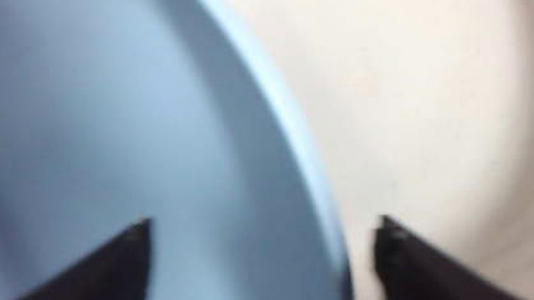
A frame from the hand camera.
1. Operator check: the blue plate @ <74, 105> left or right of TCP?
left
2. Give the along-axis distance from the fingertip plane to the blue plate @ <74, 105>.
about 56 millimeters
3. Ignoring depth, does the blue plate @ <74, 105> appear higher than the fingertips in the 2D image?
yes
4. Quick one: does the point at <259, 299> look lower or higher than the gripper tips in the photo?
lower
